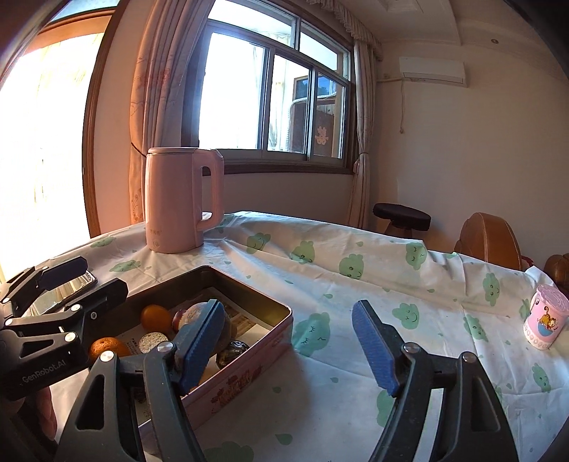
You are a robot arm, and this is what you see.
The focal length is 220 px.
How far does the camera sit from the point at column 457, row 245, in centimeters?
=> 163.1
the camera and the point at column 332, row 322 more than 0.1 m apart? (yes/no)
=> Yes
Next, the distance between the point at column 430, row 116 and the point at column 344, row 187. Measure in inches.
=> 52.7
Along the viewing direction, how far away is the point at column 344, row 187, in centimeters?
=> 221.4
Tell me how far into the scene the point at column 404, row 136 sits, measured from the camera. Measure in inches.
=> 78.0
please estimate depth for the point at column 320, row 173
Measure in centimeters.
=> 188.7
